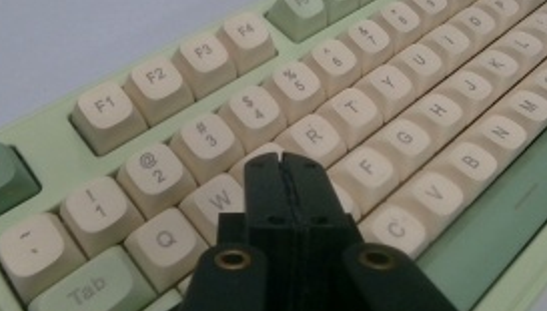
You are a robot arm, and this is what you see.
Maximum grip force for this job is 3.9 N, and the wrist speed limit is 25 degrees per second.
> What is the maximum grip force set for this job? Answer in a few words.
3.9 N
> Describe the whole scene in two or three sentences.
A keyboard with cream and green keycaps in a pale green case sits on a plain, light greyish surface. A black gripper with two brass-coloured round fittings reaches in from the bottom of the picture, covering some of the keys.
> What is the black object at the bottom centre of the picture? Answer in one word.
Gripper
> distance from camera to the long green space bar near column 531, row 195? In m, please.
approx. 0.14m
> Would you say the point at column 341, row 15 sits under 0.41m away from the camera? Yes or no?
yes
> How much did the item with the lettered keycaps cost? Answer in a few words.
Can't tell from the photo.
